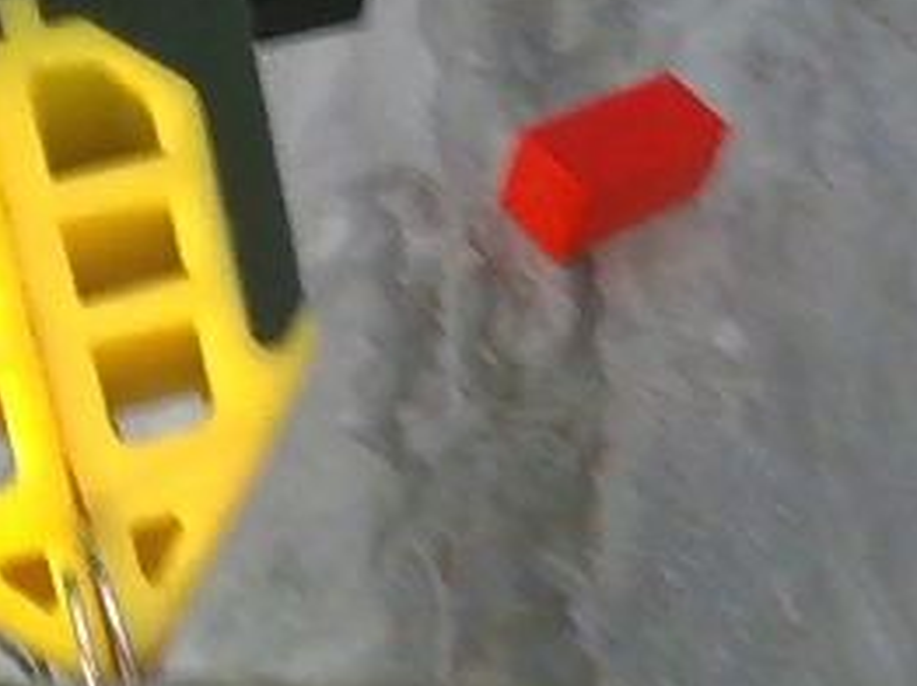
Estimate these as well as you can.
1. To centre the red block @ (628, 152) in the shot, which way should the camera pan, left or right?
right
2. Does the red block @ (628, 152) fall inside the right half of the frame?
yes
